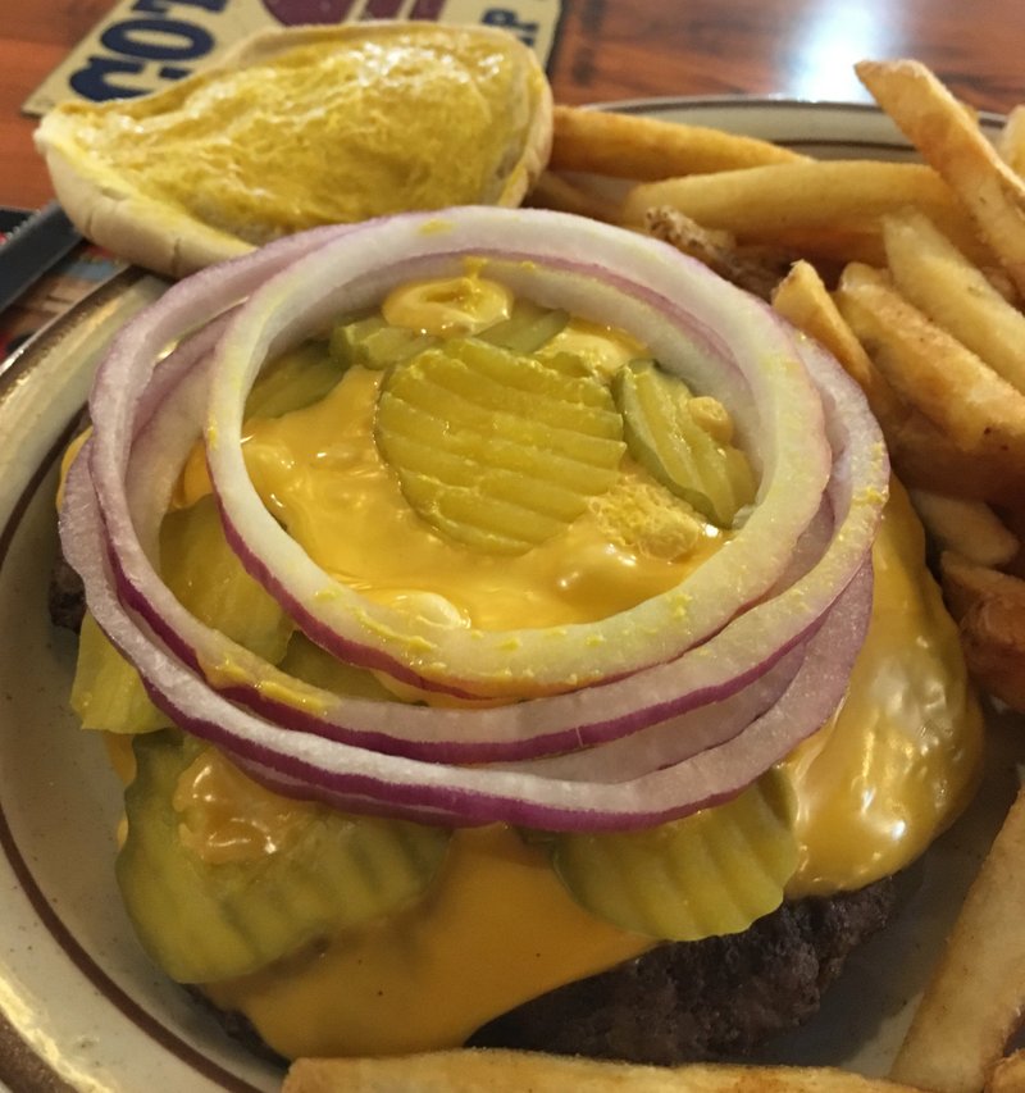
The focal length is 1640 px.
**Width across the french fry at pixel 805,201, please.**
0.5 in

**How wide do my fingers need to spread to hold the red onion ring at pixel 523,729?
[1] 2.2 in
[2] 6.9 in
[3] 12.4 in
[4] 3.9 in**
4

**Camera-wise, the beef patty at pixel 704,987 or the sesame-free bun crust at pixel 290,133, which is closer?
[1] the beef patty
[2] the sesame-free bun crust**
1

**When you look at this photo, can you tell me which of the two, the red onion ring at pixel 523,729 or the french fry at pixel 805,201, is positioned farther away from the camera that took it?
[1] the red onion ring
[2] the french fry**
2

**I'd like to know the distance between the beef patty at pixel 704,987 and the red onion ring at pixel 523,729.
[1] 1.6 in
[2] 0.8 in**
1

